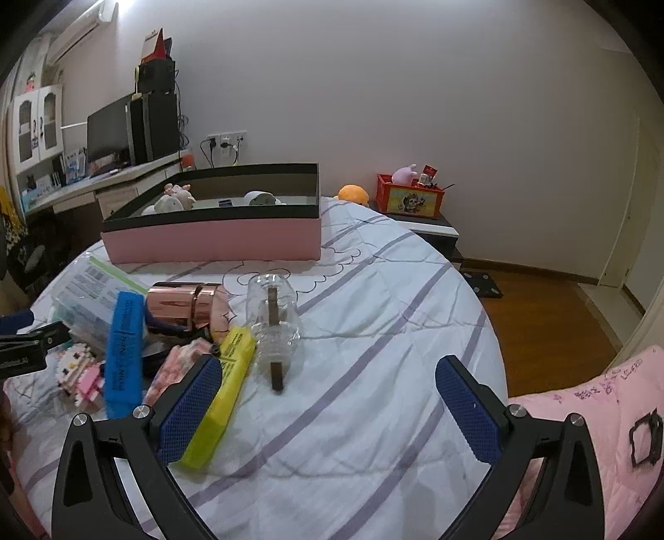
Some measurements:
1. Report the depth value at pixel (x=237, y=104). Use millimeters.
I'd say 1079 millimeters.
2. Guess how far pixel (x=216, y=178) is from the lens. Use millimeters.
415 millimeters.
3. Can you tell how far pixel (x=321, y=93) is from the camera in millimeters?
Around 1059 millimeters.
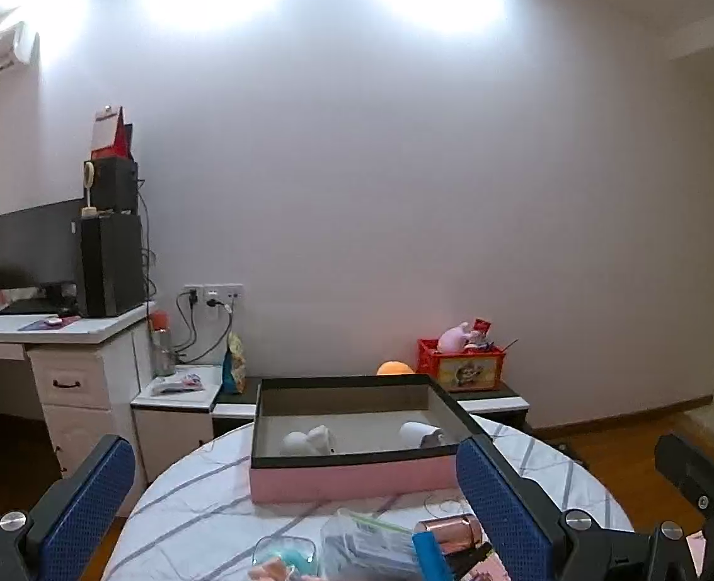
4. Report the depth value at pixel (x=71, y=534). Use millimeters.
I'd say 54 millimeters.
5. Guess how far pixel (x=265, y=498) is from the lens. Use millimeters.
367 millimeters.
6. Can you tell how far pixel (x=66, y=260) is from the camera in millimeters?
Around 1246 millimeters.
